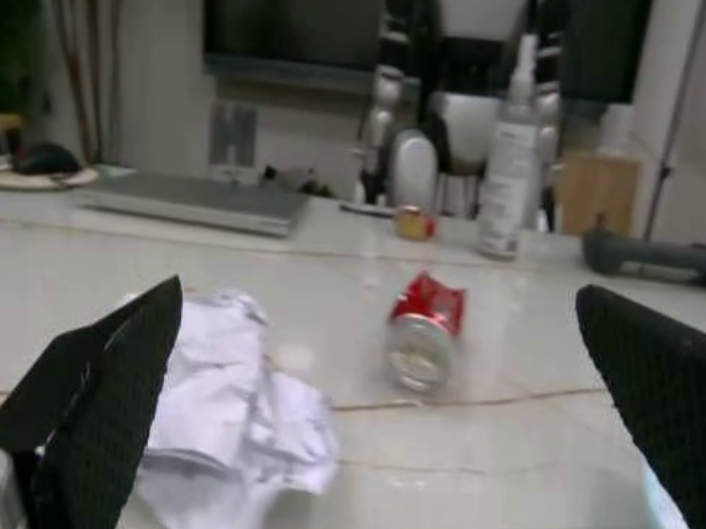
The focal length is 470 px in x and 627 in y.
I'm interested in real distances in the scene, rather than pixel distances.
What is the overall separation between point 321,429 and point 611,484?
184 millimetres

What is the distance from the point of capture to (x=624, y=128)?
2011 millimetres

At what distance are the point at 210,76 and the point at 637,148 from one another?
1992 mm

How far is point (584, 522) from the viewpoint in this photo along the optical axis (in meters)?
0.261

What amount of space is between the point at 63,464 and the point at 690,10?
2.375 meters

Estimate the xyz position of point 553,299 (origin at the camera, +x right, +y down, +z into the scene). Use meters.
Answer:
(0.229, 0.030, 0.550)

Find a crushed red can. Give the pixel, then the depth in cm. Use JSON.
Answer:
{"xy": [421, 329], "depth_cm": 31.9}

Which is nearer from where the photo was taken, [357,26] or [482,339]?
[482,339]

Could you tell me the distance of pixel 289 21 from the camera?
7.164ft

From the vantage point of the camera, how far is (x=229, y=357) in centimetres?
23.8

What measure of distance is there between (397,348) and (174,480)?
0.163 metres

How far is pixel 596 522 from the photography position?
0.262 meters

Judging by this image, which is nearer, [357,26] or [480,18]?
[480,18]

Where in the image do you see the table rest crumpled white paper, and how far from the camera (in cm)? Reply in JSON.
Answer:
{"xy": [235, 416], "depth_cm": 22.2}

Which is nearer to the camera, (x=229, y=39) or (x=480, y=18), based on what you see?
(x=480, y=18)

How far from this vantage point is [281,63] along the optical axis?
7.261 ft

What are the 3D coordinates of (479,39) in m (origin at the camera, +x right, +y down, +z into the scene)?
(0.231, -0.310, 0.887)

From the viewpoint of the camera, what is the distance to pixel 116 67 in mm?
2257

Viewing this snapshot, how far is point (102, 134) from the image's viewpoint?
2339 millimetres
